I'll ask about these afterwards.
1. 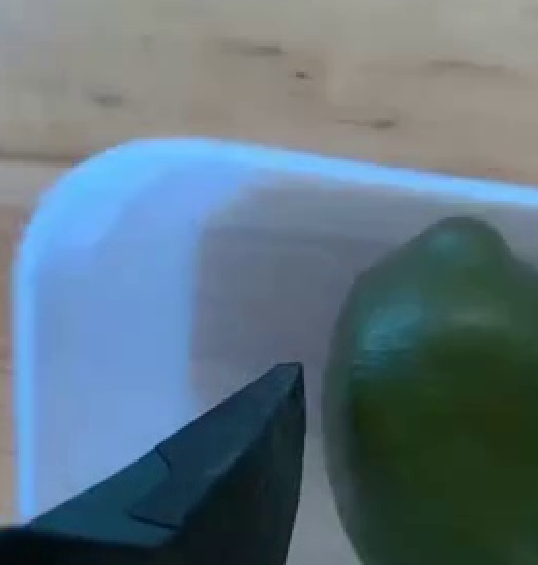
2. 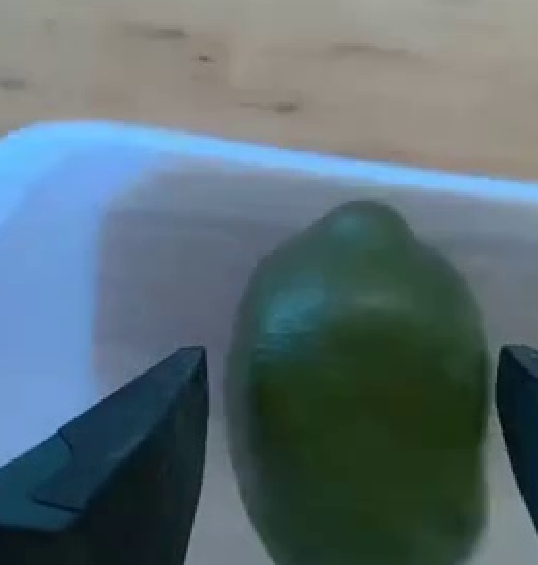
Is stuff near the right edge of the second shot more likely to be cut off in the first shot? Yes.
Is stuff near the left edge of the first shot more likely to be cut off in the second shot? Yes.
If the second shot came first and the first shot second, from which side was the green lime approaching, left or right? Left.
